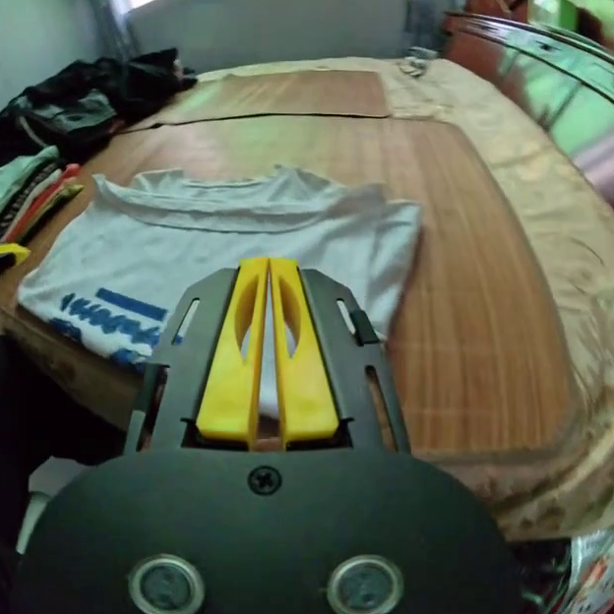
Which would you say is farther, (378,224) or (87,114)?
(87,114)

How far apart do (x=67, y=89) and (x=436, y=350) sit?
1389 millimetres

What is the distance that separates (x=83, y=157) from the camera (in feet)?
2.128

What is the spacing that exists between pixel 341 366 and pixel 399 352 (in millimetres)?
223

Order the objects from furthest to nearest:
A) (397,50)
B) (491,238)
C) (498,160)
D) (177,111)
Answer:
(397,50) > (177,111) > (498,160) > (491,238)

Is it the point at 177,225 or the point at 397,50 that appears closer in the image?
the point at 177,225

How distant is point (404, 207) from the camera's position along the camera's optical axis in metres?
0.369

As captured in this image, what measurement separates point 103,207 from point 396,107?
2.715ft

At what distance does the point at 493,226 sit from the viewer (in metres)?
0.369

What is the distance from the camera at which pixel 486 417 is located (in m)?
0.228

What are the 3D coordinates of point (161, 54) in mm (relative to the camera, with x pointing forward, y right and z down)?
(799, -646, -1157)

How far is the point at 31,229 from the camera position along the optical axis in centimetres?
45.3

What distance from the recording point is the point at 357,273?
0.308 m

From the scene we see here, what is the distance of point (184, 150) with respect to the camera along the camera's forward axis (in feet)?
1.899

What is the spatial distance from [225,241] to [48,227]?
1.729 feet

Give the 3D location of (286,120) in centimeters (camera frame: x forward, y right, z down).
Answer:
(62.6, -4.3, -49.6)

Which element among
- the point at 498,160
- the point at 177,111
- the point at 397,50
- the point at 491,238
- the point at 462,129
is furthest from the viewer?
the point at 397,50

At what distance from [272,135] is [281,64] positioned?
97.1cm

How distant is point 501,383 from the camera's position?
0.244 metres

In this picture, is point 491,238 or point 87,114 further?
point 87,114

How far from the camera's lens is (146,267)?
1.180 ft

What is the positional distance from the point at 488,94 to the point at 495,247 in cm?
63.9

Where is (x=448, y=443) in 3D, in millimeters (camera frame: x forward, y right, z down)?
(222, 131, 127)
